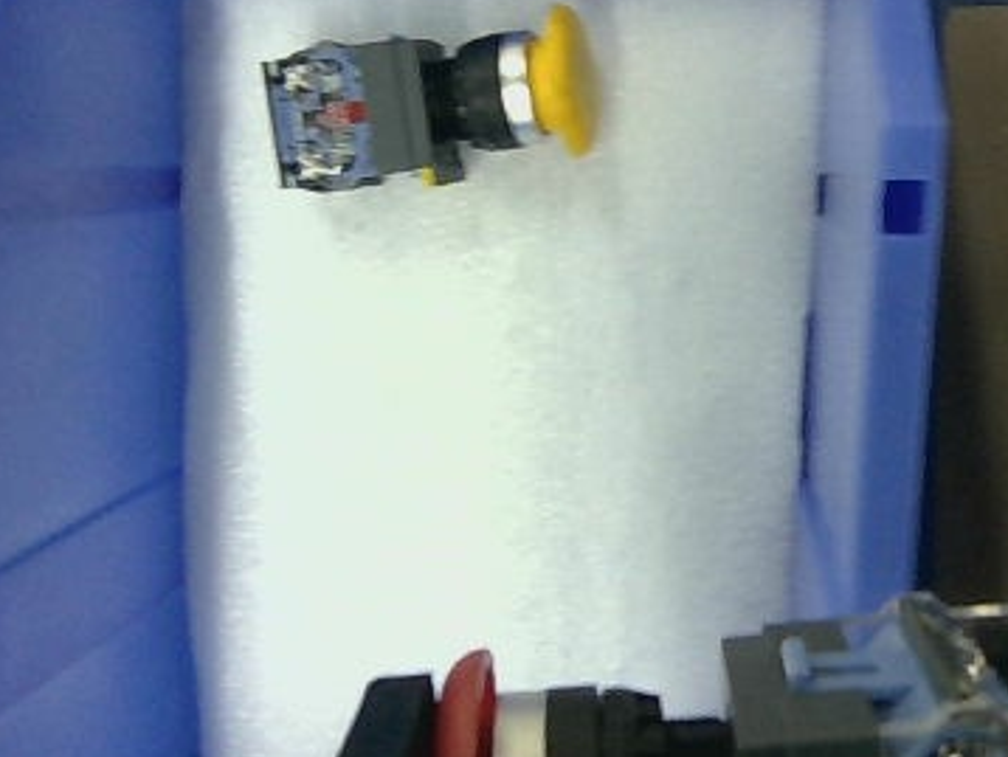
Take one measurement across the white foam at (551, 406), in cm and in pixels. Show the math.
True size ≈ 16.5 cm
Opposite edges: (190, 406), (798, 406)
Size in pixels = 798 − 190 = 608 px
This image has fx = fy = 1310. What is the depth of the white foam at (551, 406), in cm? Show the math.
Depth = focal length × true size / size in pixels = 1310 × 16.5 / 608 = 35.6 cm
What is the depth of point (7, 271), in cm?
27.9
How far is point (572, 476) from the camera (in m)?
0.35
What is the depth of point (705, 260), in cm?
34.8
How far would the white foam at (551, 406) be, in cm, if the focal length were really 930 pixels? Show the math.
Depth = focal length × true size / size in pixels = 930 × 16.5 / 608 = 25.2 cm
